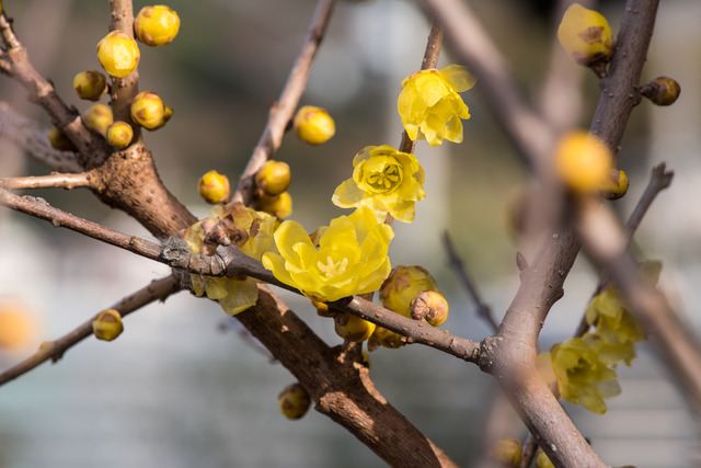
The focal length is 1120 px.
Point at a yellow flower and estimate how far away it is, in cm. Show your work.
Pixel: (333, 257)
Edge pixels: (264, 265), (387, 249)
Span in pixels = √((387 - 264)² + (265 - 249)²) = 124 px
Real span ≈ 2.4 cm
Distance = focal length · real span / span in pixels = 1120 · 2.4 / 124 = 21.7 cm
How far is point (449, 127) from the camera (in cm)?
23.1
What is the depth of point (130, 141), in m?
0.251
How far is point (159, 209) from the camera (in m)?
0.254
